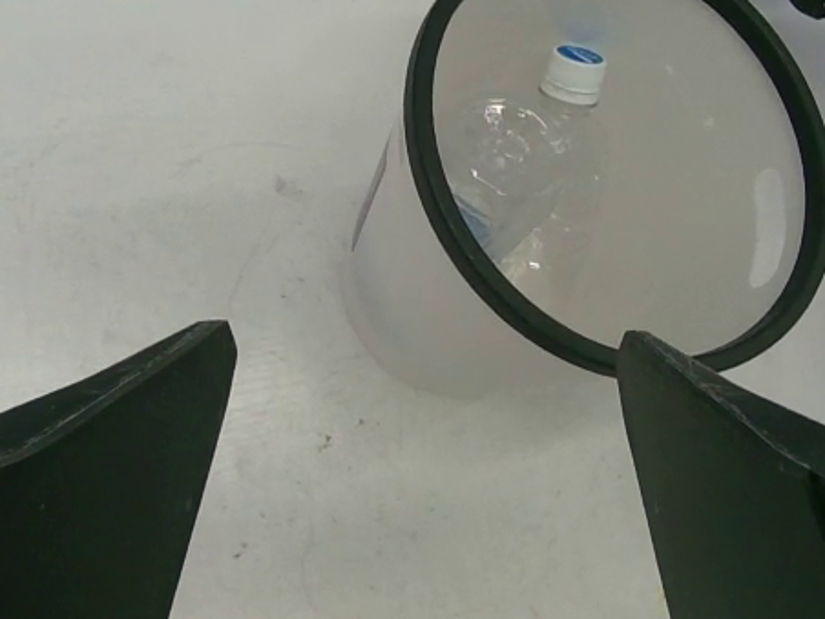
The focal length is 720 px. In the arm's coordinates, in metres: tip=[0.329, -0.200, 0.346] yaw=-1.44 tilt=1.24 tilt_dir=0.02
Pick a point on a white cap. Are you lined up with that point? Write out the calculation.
White cap: pixel (574, 79)
Where the gripper would land if it went straight down: (270, 452)
Gap right in the picture ~ 0.116 m
Gap up in the picture ~ 0.174 m
Picture right, in the arm's axes = (cos(yaw), sin(yaw)) = (cos(-1.44), sin(-1.44)) = (0.130, -0.991)
Picture up, in the arm's axes = (-sin(yaw), cos(yaw)) = (0.991, 0.130)
Move = gap right * picture right + gap up * picture up = 0.116 * (0.130, -0.991) + 0.174 * (0.991, 0.130) = (0.188, -0.092) m
Target = tip + move = (0.329, -0.200) + (0.188, -0.092) = (0.517, -0.292) m
Distance to move = sqrt(0.188**2 + (-0.092)**2) = 0.209 m
Lined up (within 0.02 m)? 0.209 >= 0.02, so no
